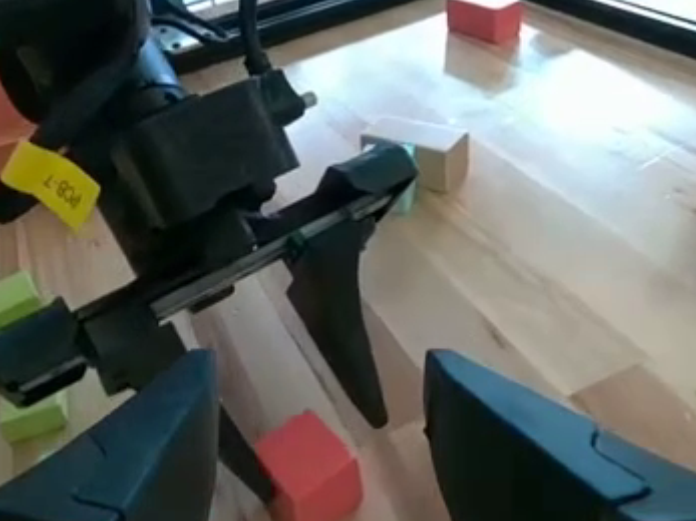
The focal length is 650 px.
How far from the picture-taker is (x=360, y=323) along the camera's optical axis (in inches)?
10.09

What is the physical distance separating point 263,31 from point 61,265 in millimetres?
340

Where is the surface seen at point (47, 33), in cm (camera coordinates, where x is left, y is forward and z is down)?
(9.2, 18.9, -6.9)

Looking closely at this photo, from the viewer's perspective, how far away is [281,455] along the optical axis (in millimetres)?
237

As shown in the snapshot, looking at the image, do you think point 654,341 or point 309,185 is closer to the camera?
point 654,341

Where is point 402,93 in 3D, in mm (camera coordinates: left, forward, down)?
(-40, 519, -130)

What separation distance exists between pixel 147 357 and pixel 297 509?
75 mm

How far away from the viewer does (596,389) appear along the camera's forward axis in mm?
284

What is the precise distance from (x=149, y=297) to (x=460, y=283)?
173mm

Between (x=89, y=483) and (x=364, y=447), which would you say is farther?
(x=364, y=447)

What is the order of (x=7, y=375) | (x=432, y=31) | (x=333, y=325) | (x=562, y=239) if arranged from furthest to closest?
(x=432, y=31) → (x=562, y=239) → (x=333, y=325) → (x=7, y=375)

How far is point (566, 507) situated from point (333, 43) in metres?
0.599

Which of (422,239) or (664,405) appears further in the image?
(422,239)

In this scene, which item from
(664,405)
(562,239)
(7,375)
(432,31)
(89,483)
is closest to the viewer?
(89,483)

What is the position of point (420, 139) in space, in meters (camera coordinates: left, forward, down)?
(-0.042, 0.399, -0.072)

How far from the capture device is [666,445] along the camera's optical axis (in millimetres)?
262

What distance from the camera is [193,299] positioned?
237 mm

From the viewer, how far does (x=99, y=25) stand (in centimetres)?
19.8

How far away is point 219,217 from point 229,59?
438mm

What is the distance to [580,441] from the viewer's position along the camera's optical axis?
75mm

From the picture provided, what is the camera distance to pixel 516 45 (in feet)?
1.847

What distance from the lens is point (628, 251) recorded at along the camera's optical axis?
0.350 m

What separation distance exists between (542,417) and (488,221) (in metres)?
0.307
